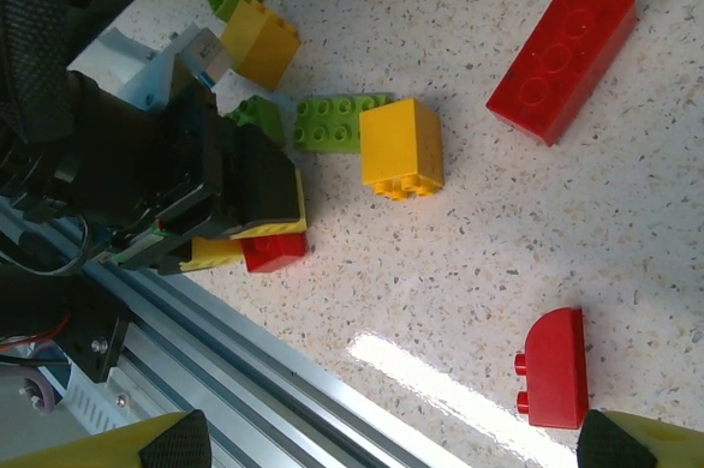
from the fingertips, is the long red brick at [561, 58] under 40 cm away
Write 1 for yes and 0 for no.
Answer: 1
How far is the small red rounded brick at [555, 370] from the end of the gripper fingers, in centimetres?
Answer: About 11.3 cm.
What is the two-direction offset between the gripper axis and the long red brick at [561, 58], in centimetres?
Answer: Right 7.3 cm, then up 6.1 cm.
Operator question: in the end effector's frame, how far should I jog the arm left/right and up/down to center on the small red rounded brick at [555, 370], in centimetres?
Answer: Right 6.5 cm, then down 4.9 cm.
